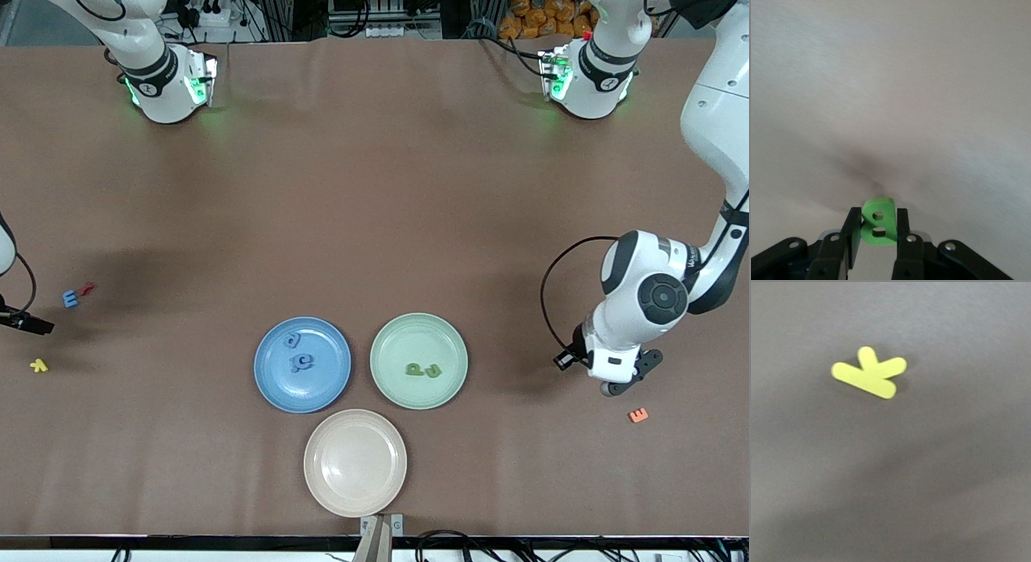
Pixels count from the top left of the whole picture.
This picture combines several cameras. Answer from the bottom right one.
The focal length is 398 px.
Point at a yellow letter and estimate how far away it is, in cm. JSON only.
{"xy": [869, 373], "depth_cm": 19.6}
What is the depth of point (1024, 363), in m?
0.20
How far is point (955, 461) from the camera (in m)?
0.21
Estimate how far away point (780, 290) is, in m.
0.19
